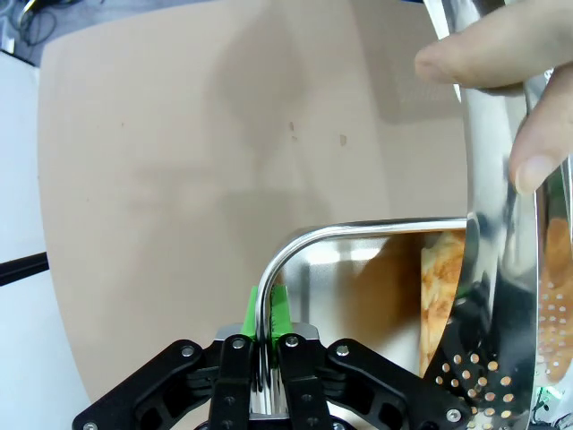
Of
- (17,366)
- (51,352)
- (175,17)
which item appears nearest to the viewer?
(175,17)

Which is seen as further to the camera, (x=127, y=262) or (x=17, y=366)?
(x=17, y=366)

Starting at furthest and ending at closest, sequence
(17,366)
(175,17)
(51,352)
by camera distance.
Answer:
1. (51,352)
2. (17,366)
3. (175,17)

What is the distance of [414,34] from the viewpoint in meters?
0.34

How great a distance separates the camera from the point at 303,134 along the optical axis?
13.45 inches

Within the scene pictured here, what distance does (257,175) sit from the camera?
0.34m

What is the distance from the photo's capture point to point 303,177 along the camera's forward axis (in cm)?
34.5

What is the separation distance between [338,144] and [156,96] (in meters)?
0.21

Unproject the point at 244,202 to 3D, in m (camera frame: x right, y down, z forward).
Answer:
(-0.037, -0.020, 0.344)

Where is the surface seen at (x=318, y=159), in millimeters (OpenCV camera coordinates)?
(41, -68, 345)

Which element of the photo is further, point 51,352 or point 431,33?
point 51,352

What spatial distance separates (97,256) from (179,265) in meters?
0.10

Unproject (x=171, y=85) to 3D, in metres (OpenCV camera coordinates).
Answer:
(-0.121, -0.152, 0.327)

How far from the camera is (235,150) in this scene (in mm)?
338

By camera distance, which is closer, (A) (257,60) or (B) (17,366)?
(A) (257,60)

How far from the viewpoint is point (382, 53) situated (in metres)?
0.34

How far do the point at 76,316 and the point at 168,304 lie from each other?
13.2 centimetres

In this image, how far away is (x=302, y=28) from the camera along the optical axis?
0.33 meters

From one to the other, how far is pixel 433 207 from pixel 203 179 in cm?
26.7

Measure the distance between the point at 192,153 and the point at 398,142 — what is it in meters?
0.23

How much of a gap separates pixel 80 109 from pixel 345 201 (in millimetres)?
330

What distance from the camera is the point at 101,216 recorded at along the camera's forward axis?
0.33 metres

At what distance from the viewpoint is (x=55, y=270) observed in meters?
0.34
